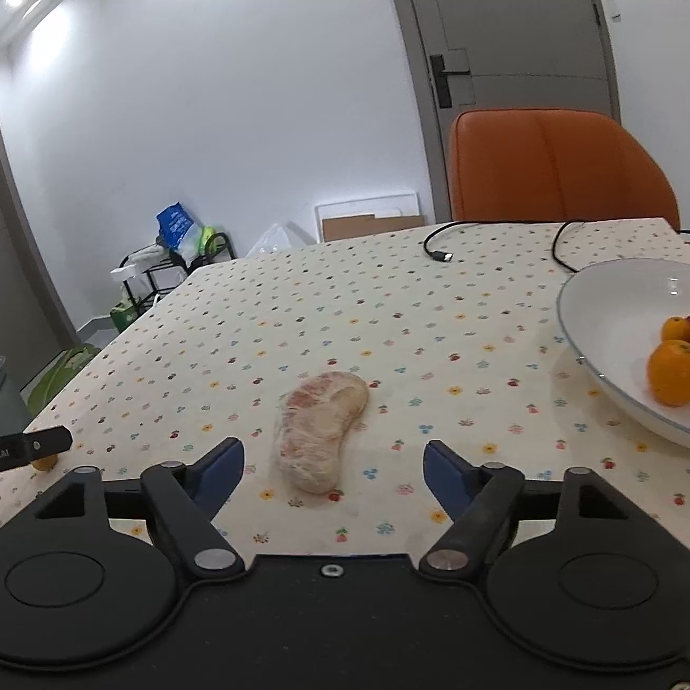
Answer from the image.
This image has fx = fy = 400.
**Suppose someone at the camera is told the peeled pomelo segment at (321, 430) is leftward of the orange chair at (560, 164). Were they told the truth?**
yes

**To centre the orange chair at (560, 164) by trimming the frame, which side should I trim, right or left?**
left

**If you set aside whichever of the orange chair at (560, 164) and the peeled pomelo segment at (321, 430) is farther from the camera, is the orange chair at (560, 164) what remains?**
no

**Turn the image upside down: which of the orange chair at (560, 164) or the peeled pomelo segment at (321, 430) would now appear higher?**
the peeled pomelo segment

